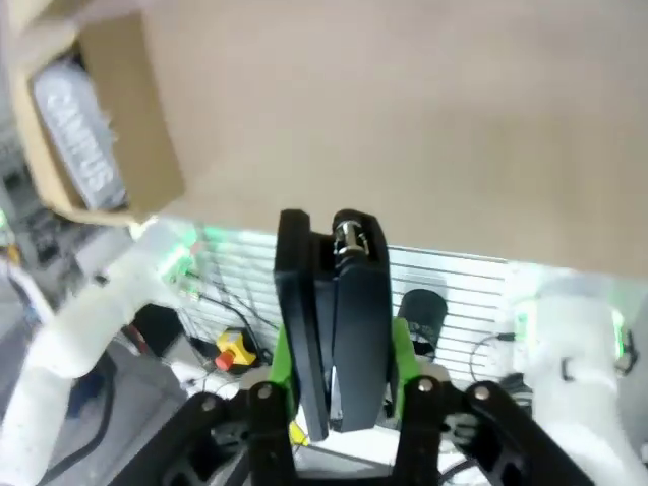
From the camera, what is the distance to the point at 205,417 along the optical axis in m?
0.094

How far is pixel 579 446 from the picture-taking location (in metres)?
0.268

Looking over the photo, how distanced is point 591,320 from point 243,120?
48.7 centimetres

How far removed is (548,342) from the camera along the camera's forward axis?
39.4 cm

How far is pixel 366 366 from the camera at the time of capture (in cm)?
12.2

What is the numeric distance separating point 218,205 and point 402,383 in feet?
1.252

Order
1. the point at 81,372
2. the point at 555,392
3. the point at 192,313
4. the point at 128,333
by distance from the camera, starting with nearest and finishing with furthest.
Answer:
the point at 555,392, the point at 81,372, the point at 192,313, the point at 128,333

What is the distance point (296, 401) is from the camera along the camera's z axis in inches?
4.65

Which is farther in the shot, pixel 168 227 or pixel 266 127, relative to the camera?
pixel 168 227

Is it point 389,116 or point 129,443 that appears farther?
point 129,443

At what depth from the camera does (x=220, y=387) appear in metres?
0.865

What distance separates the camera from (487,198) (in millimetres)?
295

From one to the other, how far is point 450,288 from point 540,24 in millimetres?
409

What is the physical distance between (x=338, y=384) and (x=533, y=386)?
39.8 cm

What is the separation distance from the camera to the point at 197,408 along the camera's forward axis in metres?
0.097

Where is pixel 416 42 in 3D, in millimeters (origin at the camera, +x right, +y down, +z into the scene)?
(71, -155, 246)

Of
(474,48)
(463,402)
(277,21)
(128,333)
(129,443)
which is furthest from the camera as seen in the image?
(129,443)

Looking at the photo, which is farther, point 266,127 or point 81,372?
point 81,372

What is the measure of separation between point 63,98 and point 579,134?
0.555 metres

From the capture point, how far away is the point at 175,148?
0.417 meters

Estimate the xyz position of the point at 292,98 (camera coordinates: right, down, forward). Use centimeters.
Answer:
(-2.9, -13.4, 31.9)

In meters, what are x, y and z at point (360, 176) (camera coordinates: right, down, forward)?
(0.034, -0.062, 0.337)

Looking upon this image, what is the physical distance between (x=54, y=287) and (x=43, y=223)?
0.394 metres
